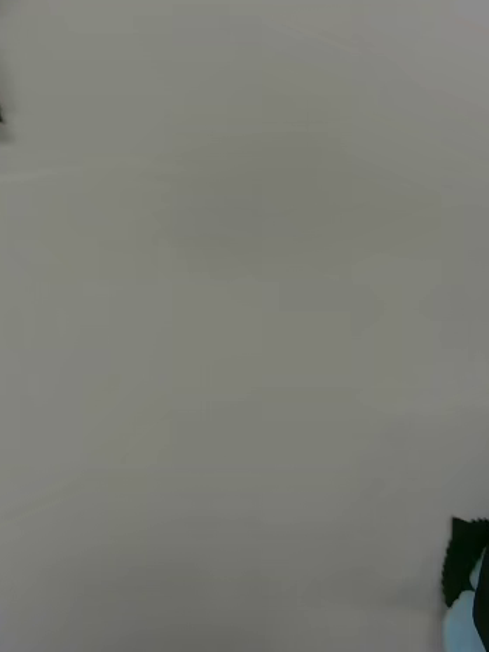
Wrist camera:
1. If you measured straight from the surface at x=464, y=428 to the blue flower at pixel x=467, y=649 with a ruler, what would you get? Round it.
Approximately 11 centimetres.
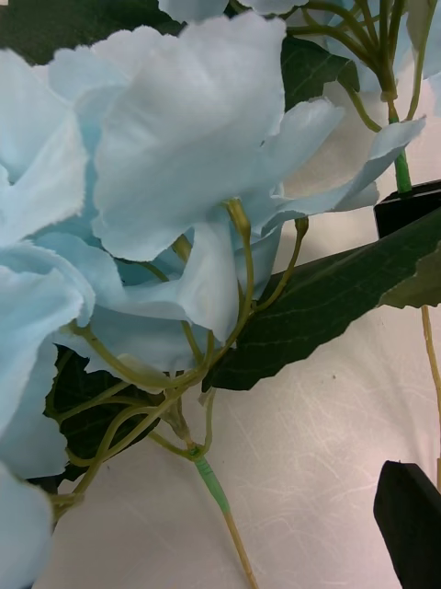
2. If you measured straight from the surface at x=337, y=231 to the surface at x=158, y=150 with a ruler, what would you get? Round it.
Approximately 12 centimetres.
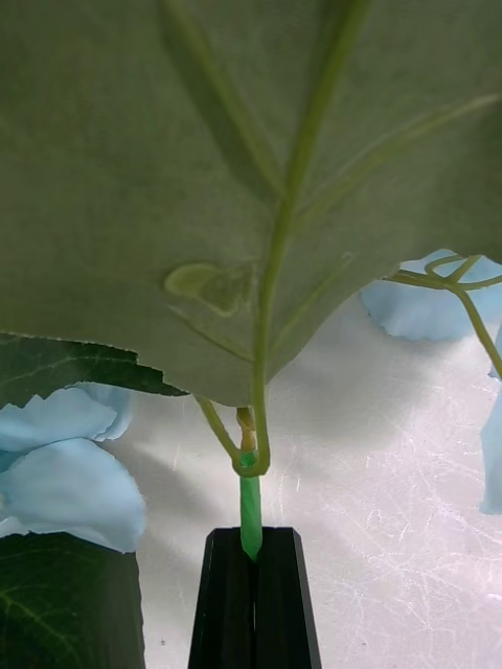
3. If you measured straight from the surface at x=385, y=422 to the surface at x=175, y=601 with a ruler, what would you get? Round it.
Approximately 9 centimetres.
